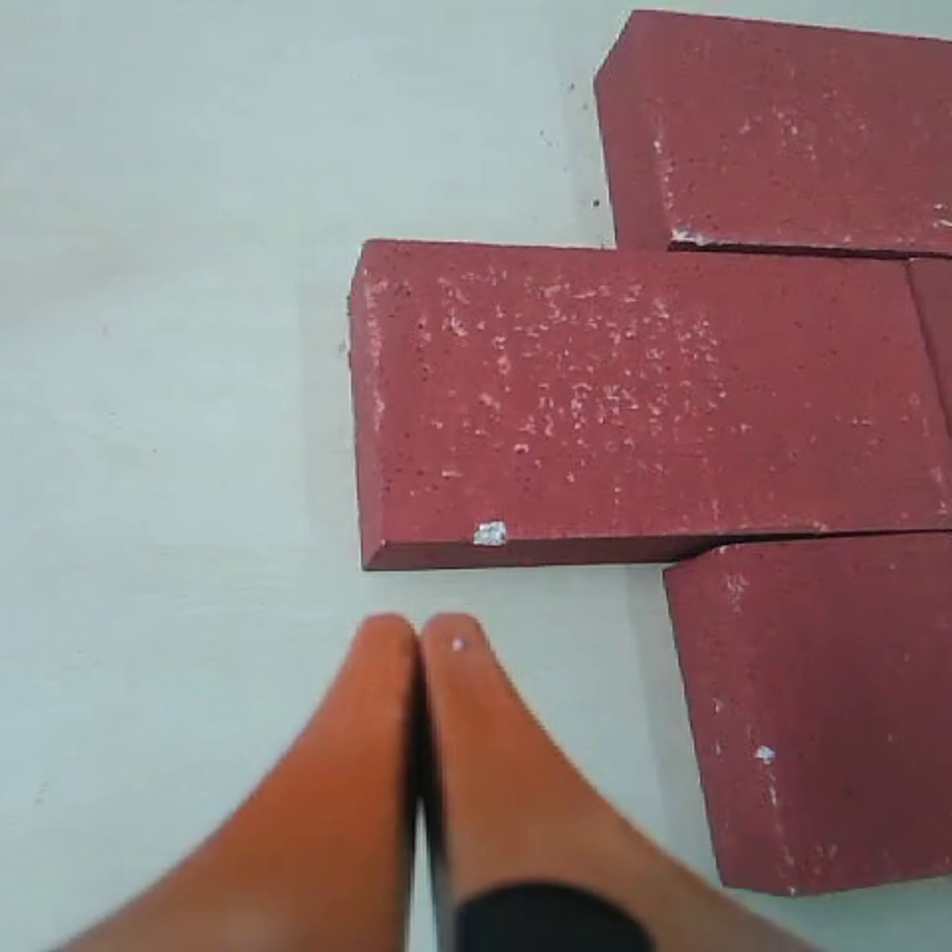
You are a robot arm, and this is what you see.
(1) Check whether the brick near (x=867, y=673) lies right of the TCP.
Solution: yes
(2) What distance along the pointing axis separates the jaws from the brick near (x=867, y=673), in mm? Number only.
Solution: 202
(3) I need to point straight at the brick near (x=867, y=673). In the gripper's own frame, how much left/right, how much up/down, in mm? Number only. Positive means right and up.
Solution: 164, -135
